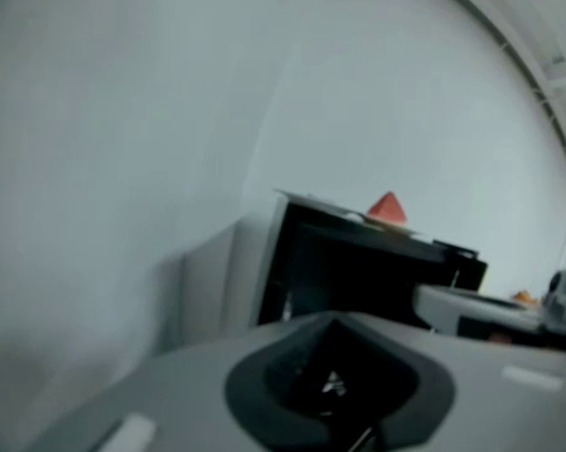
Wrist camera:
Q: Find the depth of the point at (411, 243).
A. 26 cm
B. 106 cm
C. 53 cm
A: A. 26 cm
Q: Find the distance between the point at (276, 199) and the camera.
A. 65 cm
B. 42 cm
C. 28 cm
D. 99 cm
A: A. 65 cm
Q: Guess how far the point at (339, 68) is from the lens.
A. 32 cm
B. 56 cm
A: B. 56 cm
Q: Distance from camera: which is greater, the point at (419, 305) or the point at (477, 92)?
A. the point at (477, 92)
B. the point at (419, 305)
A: A. the point at (477, 92)
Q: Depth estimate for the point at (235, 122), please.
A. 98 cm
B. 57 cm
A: B. 57 cm
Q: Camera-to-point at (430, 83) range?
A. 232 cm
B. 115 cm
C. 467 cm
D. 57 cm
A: D. 57 cm
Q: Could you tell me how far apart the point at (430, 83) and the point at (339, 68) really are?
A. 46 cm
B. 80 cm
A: A. 46 cm
